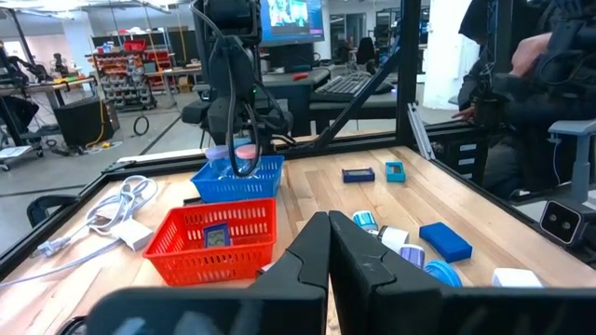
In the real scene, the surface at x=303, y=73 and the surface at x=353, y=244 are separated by 117 cm, point to point.
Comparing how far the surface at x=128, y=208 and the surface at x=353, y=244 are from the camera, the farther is the surface at x=128, y=208.
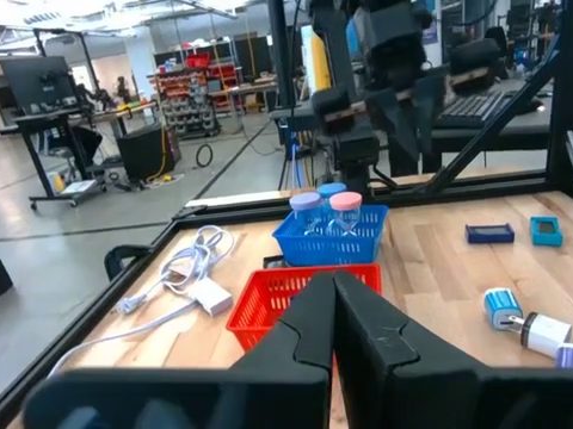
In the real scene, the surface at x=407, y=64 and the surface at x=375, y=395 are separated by 38 cm, point to point.
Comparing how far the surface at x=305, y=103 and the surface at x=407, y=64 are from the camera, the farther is the surface at x=305, y=103.
